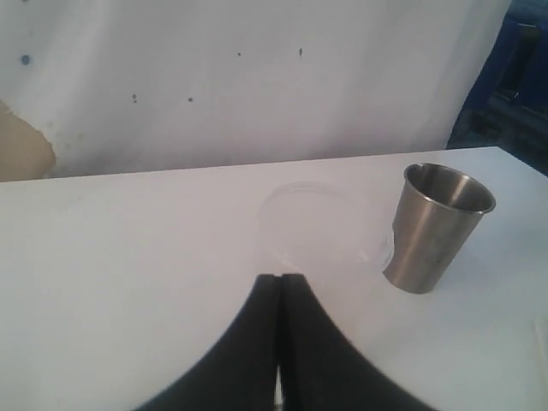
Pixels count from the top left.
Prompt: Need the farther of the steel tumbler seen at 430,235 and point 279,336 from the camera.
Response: The steel tumbler seen at 430,235 is more distant.

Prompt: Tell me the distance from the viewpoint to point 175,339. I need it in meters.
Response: Point 175,339 sits about 0.346 meters away.

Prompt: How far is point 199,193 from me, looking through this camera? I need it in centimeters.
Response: The depth is 53.1 centimeters.

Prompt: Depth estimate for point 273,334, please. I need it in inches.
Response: Estimated at 3.4 inches.

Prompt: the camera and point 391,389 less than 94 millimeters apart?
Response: Yes

